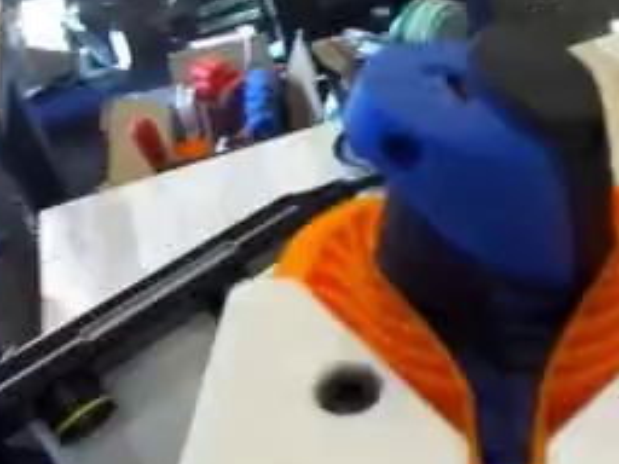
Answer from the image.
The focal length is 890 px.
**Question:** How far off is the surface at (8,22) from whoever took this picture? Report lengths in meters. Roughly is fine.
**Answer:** 1.79 m

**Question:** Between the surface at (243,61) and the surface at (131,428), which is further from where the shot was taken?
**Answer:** the surface at (243,61)

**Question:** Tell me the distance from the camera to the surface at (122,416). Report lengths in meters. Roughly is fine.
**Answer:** 0.32 m

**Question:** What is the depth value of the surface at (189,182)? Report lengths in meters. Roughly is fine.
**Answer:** 0.95 m

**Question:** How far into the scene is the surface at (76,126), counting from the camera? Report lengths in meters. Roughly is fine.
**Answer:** 2.69 m

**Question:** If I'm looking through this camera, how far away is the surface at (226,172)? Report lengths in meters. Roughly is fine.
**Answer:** 0.94 m

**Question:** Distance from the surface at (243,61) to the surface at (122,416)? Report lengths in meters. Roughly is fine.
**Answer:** 1.04 m

